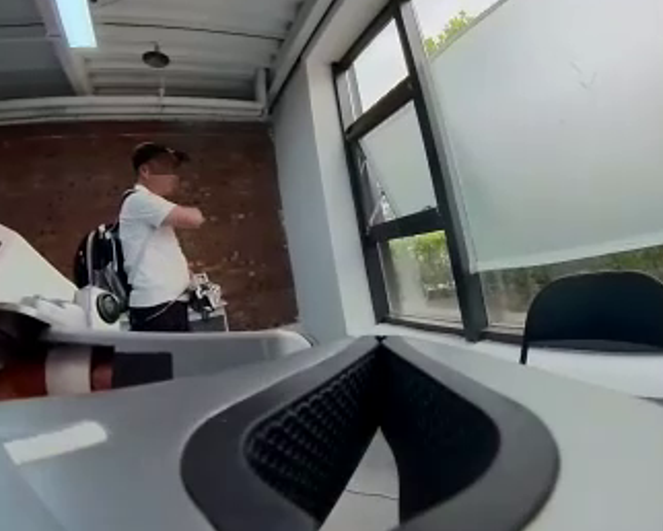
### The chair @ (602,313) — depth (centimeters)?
63.9 centimeters

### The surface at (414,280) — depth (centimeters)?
211.6 centimeters

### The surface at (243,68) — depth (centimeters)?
262.6 centimeters

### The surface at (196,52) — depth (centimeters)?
224.7 centimeters

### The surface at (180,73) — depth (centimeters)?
248.6 centimeters

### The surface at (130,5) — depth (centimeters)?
155.4 centimeters

